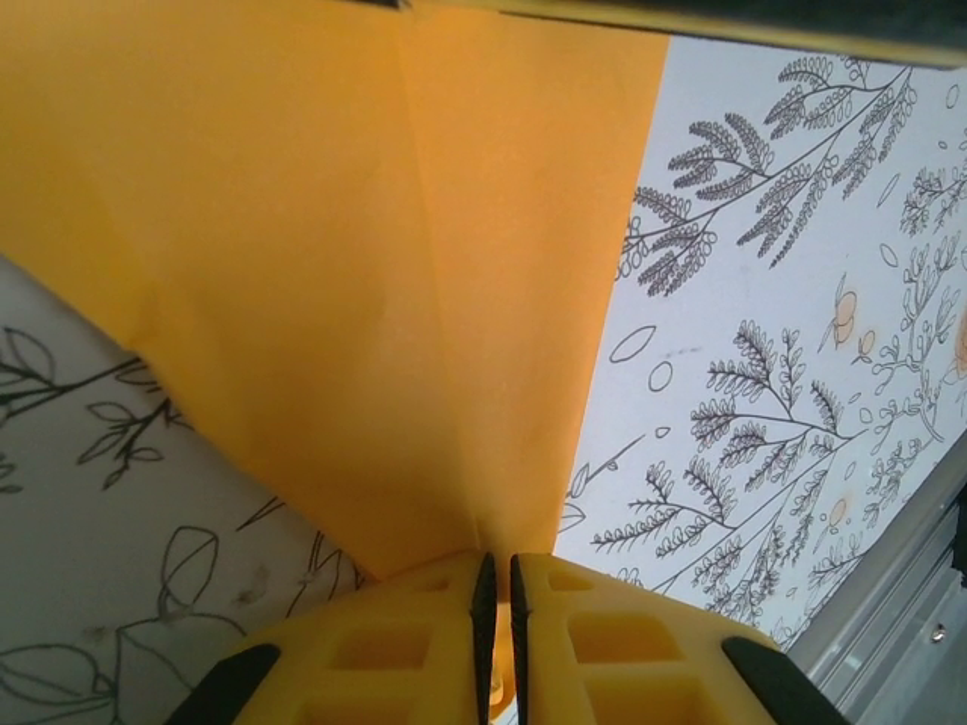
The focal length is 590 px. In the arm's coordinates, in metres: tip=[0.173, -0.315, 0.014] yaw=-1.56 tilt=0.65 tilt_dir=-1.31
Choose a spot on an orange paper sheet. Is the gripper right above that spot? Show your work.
Orange paper sheet: pixel (343, 212)
Spot straight below the gripper: (492, 572)
Error right in the image ≈ -0.020 m
Error up in the image ≈ 0.058 m
Image right, in the arm's axes = (cos(yaw), sin(yaw)) = (cos(-1.56), sin(-1.56)) = (0.011, -1.000)
Image up, in the arm's axes = (-sin(yaw), cos(yaw)) = (1.000, 0.011)
Move = error right × image right + error up × image up = -0.020 × (0.011, -1.000) + 0.058 × (1.000, 0.011) = (0.058, 0.021) m
New position = tip + move = (0.173, -0.315) + (0.058, 0.021) = (0.231, -0.294) m
Distance to move = √(0.058² + 0.021²) = 0.062 m
Lined up (within 0.02 m)? 0.062 ≥ 0.02, so no
